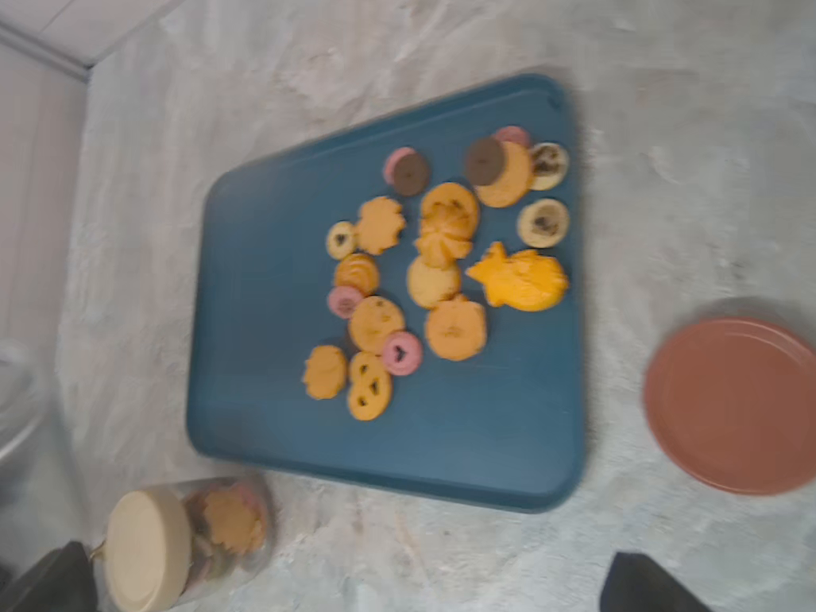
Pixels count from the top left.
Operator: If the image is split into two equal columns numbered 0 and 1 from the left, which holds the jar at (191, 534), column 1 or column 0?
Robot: column 0
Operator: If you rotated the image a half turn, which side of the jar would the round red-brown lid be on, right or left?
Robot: left
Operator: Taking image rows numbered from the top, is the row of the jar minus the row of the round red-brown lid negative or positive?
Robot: positive
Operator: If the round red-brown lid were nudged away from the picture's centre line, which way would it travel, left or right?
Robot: right
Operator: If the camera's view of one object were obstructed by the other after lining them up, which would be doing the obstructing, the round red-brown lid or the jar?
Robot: the round red-brown lid
